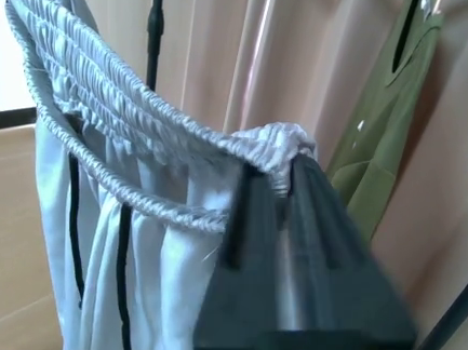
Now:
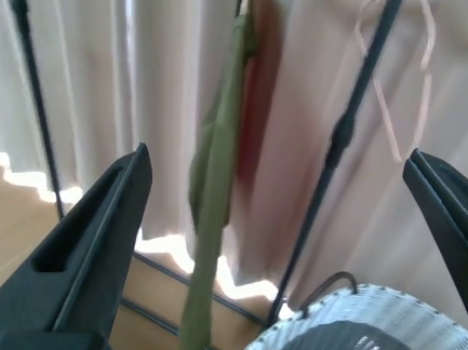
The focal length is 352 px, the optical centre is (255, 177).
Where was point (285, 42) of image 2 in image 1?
[440, 93]
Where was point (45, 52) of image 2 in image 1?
[167, 81]
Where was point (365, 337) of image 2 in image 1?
out of view
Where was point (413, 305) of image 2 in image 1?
out of view
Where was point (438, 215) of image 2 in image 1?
on the gripper
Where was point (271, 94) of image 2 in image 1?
[407, 154]
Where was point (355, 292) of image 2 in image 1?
out of view
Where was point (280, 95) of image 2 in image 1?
[418, 157]
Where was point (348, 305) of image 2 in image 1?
out of view
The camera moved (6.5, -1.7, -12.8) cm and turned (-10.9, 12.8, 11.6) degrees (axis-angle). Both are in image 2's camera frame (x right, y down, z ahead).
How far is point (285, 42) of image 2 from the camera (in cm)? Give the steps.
Match in image 1: (440, 93)
Lens distortion: small
Corrected for the turn = (440, 93) rotated by (10.9, -12.8, -11.6) degrees = (332, 0)
Disparity in x = 332 - 285 = 47 px
Pixels from centre = 332 - 255 = 77 px
Depth = (focal length * move right - pixels from centre * move ahead) / disparity = (352 * 6.5 - 77 * (-12.8)) / 47 = (2288 - (-985.6)) / 47 = 3273.6 / 47 = 69.7 cm
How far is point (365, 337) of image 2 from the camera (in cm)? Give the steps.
Match in image 1: out of view, so can't triangulate
Estimated depth: about 89.0 cm
